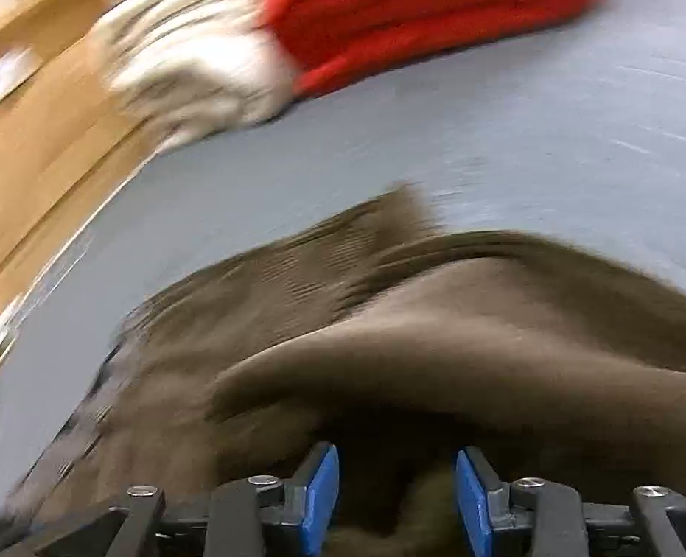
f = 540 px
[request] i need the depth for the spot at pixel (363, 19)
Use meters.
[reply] It's 0.822 meters away.
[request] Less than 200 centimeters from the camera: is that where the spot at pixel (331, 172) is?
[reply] yes
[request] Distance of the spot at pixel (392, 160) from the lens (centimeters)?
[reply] Looks like 58.1 centimeters.
